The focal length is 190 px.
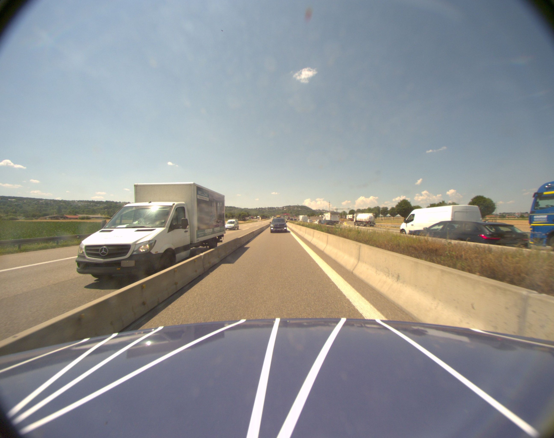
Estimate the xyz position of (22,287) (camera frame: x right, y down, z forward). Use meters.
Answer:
(-7.01, 1.81, 5.34)

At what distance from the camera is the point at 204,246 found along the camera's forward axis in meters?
9.59

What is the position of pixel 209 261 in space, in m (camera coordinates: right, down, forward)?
(-2.26, 1.34, 6.41)

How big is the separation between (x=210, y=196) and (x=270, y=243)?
19.4ft

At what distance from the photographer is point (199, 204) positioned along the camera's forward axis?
25.3 ft

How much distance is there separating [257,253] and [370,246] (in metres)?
5.53

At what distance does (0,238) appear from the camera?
26.7 m

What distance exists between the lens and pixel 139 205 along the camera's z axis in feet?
23.9

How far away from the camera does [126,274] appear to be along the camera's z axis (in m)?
4.79

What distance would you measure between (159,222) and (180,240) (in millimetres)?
1487

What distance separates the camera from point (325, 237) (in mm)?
8994

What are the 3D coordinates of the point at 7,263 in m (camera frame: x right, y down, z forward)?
(-12.25, 1.92, 8.82)

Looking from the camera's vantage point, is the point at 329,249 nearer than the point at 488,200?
Yes

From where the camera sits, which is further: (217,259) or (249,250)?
(249,250)

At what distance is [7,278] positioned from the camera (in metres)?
6.30

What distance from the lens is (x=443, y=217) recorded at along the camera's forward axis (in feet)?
41.6

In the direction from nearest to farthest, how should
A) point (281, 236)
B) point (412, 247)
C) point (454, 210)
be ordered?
point (412, 247), point (454, 210), point (281, 236)

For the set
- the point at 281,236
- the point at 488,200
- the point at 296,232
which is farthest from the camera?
the point at 488,200

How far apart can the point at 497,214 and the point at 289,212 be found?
66942 mm

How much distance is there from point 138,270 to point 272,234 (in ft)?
52.2

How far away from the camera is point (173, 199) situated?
7.22m

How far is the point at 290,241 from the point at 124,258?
10.3 metres

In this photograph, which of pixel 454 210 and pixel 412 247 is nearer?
pixel 412 247
